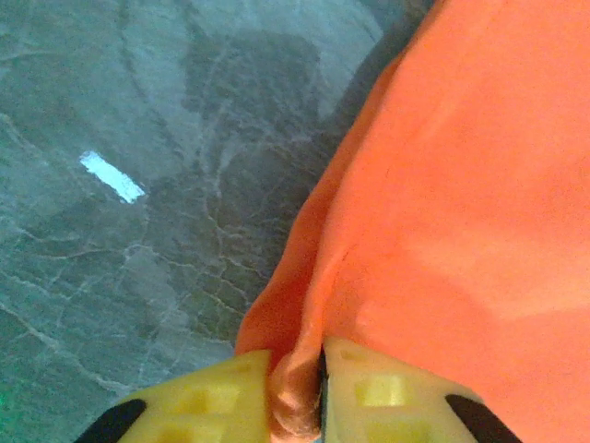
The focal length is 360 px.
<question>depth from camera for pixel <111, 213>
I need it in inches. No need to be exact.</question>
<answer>~3 inches</answer>
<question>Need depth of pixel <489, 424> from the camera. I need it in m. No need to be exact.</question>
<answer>~0.05 meters</answer>
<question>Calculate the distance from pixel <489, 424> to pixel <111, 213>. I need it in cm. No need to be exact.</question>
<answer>~9 centimeters</answer>
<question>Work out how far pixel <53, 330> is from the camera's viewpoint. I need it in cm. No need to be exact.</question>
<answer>~9 centimeters</answer>
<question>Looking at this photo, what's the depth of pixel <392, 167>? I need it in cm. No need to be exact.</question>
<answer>~8 centimeters</answer>
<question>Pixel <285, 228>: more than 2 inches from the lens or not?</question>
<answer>Yep</answer>
